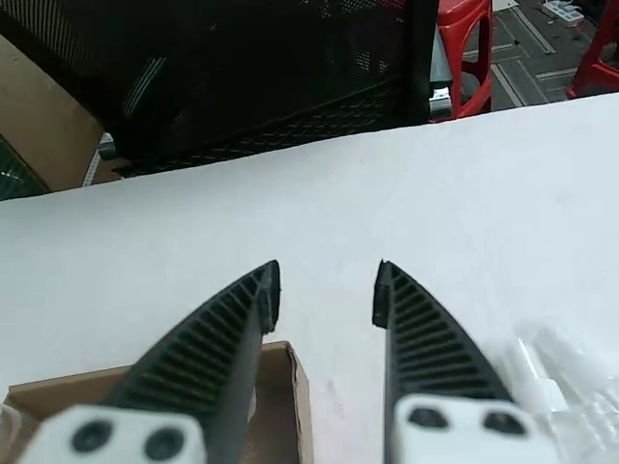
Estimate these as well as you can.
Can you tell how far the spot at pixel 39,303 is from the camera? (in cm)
40.3
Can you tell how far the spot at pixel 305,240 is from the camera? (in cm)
35.9
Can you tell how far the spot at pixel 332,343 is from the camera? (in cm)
28.8
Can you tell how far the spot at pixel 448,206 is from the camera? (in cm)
34.4
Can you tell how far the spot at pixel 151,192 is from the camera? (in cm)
46.4
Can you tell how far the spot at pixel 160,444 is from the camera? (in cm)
7.3
